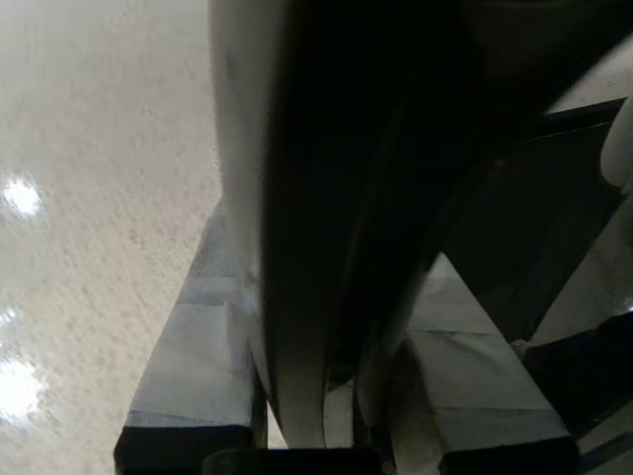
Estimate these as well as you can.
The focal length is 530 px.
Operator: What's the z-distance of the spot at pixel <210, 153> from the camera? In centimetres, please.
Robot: I'd say 30.7 centimetres.
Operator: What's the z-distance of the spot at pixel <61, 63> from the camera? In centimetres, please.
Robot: I'd say 33.7 centimetres.
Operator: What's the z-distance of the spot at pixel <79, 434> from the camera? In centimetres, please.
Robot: I'd say 23.4 centimetres.
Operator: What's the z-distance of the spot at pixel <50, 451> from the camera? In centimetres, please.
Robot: I'd say 23.0 centimetres.
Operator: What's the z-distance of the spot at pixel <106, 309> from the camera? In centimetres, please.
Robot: I'd say 26.1 centimetres.
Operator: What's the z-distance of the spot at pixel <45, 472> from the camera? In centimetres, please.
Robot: I'd say 22.7 centimetres.
